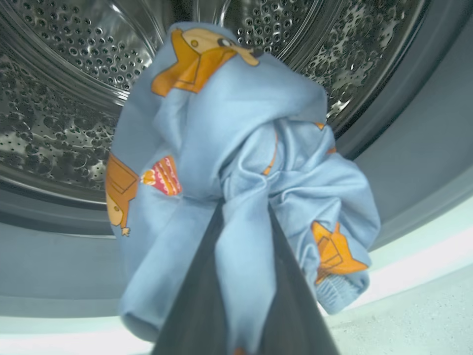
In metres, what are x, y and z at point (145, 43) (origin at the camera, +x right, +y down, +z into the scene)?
(-0.130, -0.193, 0.348)

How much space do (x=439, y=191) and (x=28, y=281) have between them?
0.250m

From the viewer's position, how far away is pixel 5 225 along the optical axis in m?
0.172

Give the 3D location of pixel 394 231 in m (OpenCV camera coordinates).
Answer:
(0.084, 0.029, 0.123)

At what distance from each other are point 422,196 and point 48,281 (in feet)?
0.782

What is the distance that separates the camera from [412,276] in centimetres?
18.0

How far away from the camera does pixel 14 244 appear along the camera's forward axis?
172mm

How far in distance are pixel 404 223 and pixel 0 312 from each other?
25.2 cm

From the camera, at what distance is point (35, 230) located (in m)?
0.183

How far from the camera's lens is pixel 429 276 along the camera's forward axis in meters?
0.172

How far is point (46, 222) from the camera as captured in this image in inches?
7.52

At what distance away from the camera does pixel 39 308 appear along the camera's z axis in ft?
0.562

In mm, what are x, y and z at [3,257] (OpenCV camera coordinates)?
(-155, 53, 165)

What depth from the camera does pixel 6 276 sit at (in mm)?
163

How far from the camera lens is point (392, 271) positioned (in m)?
0.186
